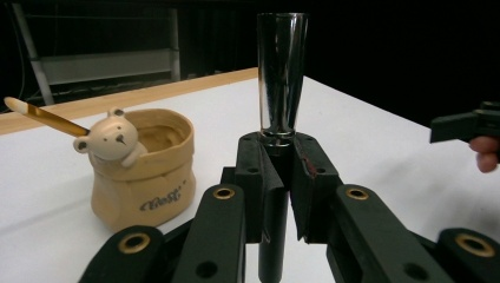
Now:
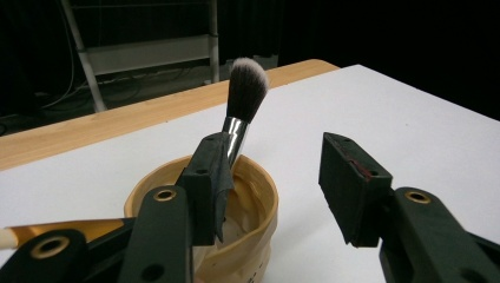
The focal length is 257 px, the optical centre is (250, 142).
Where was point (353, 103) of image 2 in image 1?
hidden
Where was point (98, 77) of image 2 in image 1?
[52, 86]
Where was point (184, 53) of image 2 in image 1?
[145, 66]
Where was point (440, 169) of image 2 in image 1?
[338, 141]
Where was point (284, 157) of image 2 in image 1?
[219, 133]
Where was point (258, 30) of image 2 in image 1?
[219, 46]
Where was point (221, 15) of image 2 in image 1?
[182, 32]
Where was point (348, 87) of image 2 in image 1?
hidden
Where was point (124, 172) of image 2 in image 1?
hidden
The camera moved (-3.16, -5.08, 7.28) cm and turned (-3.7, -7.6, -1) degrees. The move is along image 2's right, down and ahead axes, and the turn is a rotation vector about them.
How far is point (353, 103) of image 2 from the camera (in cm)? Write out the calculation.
Same point in image 1: hidden, so can't triangulate
Estimated depth ~ 38.2 cm
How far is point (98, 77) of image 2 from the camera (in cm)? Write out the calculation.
Same point in image 1: (52, 86)
Lens distortion: small
Without the rotation = (52, 86) rotated by (3.7, 7.6, 1) degrees = (100, 71)
Parallax in y = 71 - 77 = -6 px, too small to triangulate
Estimated depth ~ 178.0 cm
